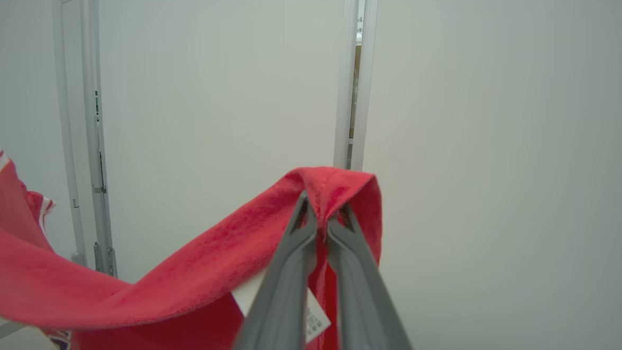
Q1. How far is point column 58, row 88 from where the picture was taken?
A1. I'd estimate 91.2 cm.

Q2. How far is point column 97, row 179 from me, looking through this camera?
A2. About 104.7 cm.

Q3. i need the depth for point column 600, row 111
A3. Roughly 50.2 cm from the viewpoint.

